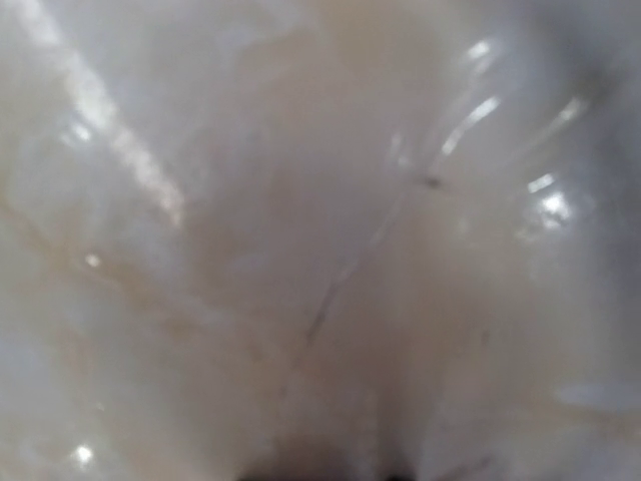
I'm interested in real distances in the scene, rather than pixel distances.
The vector from the spot at pixel <512, 117> to the spot at pixel <453, 277> has a length of 2.4 cm.
Measured point to point, the spot at pixel <557, 265> and the spot at pixel <466, 381> are 2.4 cm apart.
Looking through the camera, the spot at pixel <453, 277> is about 7.2 cm away.
The spot at pixel <224, 137> is at a depth of 6.5 cm.
The estimated depth of the spot at pixel <557, 265> from the camera is 7.1 cm.
The spot at pixel <191, 90> lies at a distance from the spot at pixel <337, 62> of about 1.9 cm.
